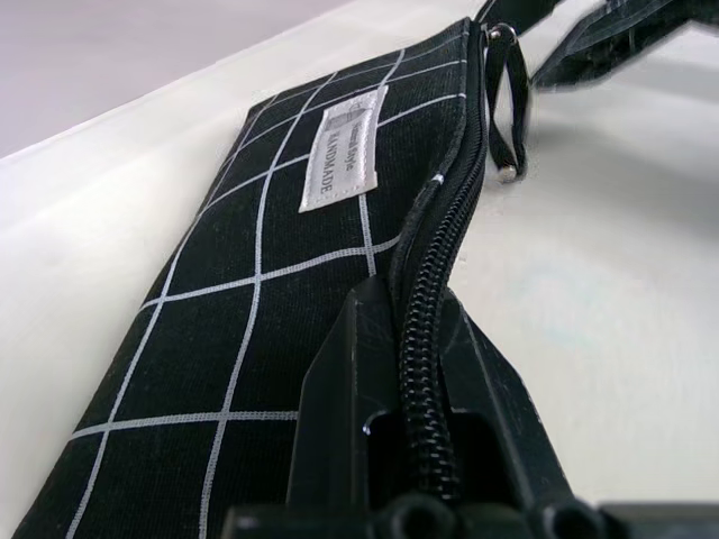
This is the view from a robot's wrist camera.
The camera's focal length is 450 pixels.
which one closer to camera, the surface at (x=393, y=328) or the surface at (x=194, y=330)?
Answer: surface at (x=393, y=328)
What distance separates the small white label seen at (x=343, y=152) from the camera (centimetres)? Number only.
Answer: 14.7
Straight-line distance, the small white label seen at (x=343, y=152) to the surface at (x=42, y=146) (centimetres)? Number only.
Answer: 20.3
Give the depth of the surface at (x=447, y=133) relative to the camera. In centimetres, please. Number only.
Answer: 11.8
closest to cam between the surface at (x=352, y=33) and the surface at (x=656, y=367)?
Answer: surface at (x=656, y=367)
what depth is the surface at (x=42, y=146) at
In centimetres, please. Number only.
Answer: 24.7
distance from camera to the surface at (x=74, y=373) (centimetres)? Number only.
Answer: 14.4
